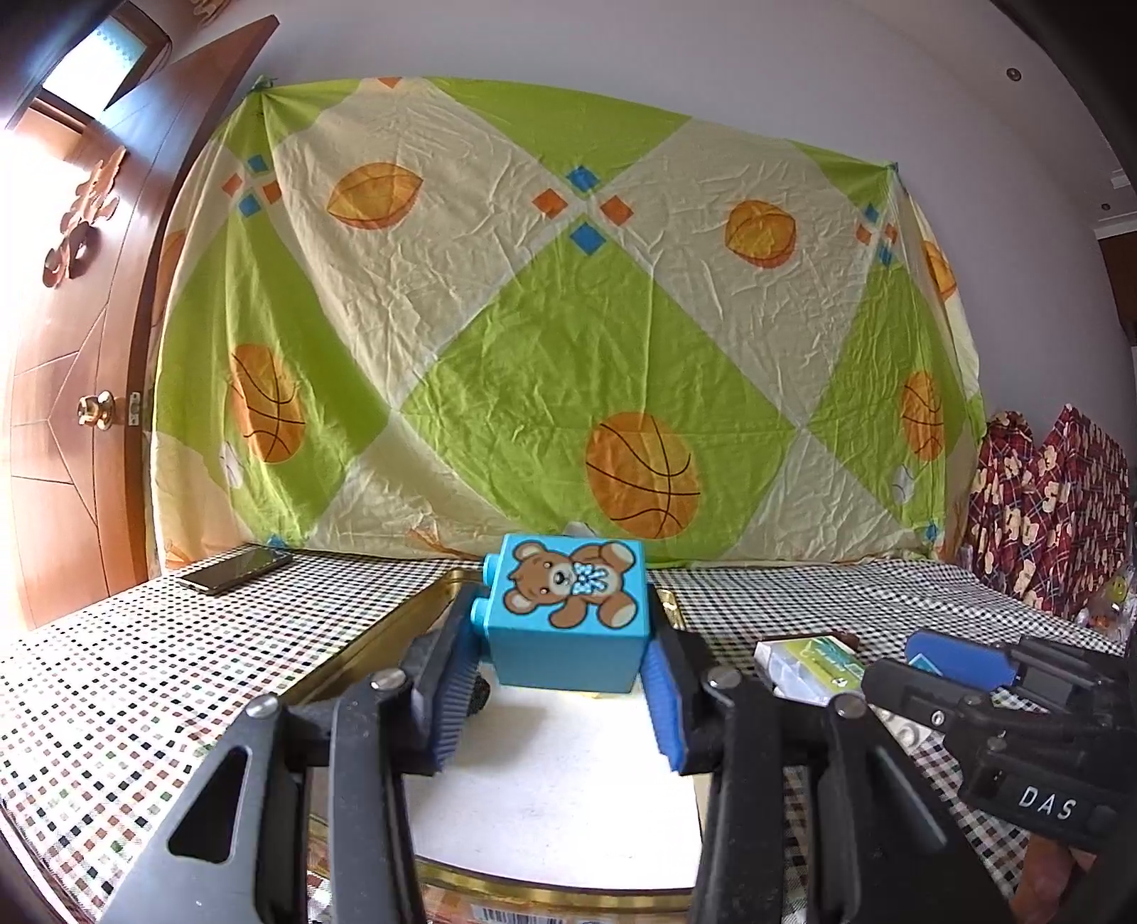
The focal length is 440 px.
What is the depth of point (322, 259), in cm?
46.6
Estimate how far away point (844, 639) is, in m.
0.31
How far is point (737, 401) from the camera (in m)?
0.54
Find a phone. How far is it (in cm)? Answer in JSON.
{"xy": [222, 576], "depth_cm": 38.1}
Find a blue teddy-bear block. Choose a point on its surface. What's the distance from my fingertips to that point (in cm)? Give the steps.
Where the fingertips would meet: at (555, 599), depth ≈ 13.1 cm
Blue teddy-bear block: at (562, 620), depth ≈ 9.6 cm
Ahead = object depth − fingertip depth = 9.6 − 13.1 = -3.5 cm
Right of the fingertips ≈ 0.2 cm
Down from the fingertips ≈ -0.4 cm
Total distance = √(ahead² + right² + down²) = √((-3.5)² + 0.2² + (-0.4)²) = 3.5 cm
